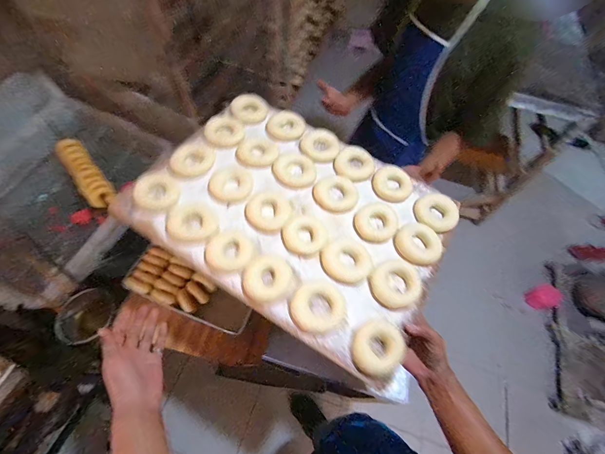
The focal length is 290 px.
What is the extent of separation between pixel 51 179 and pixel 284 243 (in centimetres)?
105.6

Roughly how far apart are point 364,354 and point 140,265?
27.25 inches

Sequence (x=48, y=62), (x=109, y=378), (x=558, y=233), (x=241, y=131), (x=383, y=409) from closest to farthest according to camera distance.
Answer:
(x=109, y=378) < (x=558, y=233) < (x=241, y=131) < (x=383, y=409) < (x=48, y=62)

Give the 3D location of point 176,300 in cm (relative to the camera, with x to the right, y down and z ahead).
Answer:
(-34.6, 20.2, 78.1)

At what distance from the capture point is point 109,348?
44.4 cm

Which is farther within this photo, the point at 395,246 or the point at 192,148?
the point at 192,148

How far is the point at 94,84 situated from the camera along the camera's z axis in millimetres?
1135

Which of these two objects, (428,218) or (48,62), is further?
(48,62)

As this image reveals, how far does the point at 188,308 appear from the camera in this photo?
77.9 centimetres

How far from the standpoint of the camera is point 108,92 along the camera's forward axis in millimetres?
1167

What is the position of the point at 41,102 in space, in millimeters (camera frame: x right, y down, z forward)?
(-973, -466, 1066)

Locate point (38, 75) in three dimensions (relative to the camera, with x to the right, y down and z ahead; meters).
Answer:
(-0.960, -0.551, 1.037)

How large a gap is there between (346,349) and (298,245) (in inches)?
7.62

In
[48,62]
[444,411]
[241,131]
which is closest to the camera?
[444,411]

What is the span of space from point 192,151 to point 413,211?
48.1 centimetres

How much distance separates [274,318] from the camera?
18.34 inches

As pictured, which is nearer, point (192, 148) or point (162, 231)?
point (162, 231)

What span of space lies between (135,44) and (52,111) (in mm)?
411

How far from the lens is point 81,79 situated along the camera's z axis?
1.11 m

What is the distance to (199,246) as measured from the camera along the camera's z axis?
503 millimetres

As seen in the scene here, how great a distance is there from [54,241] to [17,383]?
40.5cm

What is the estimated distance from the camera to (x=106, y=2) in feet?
3.24

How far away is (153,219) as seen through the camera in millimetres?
524
